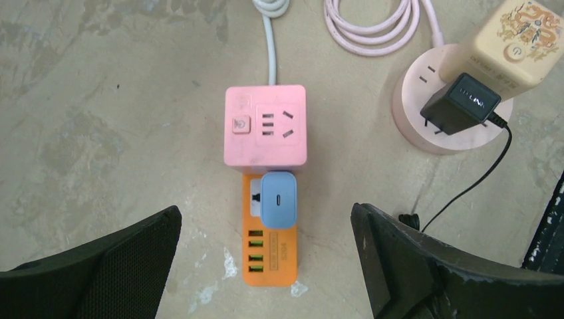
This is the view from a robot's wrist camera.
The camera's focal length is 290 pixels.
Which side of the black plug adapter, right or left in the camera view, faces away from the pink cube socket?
Right

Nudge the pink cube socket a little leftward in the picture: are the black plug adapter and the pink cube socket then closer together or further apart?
Further apart

